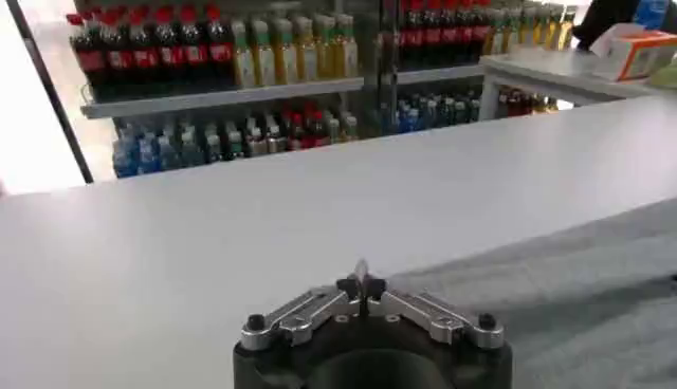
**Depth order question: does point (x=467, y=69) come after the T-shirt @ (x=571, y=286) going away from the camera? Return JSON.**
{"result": true}

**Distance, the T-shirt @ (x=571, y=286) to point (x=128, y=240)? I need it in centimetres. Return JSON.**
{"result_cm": 37.2}

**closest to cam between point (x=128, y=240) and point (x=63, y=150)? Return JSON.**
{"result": "point (x=128, y=240)"}

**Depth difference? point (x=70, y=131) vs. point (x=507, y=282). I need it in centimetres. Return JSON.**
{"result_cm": 71.5}

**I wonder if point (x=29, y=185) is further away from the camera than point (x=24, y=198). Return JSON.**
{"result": true}

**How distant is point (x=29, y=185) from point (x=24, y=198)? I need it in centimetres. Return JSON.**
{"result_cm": 169.8}

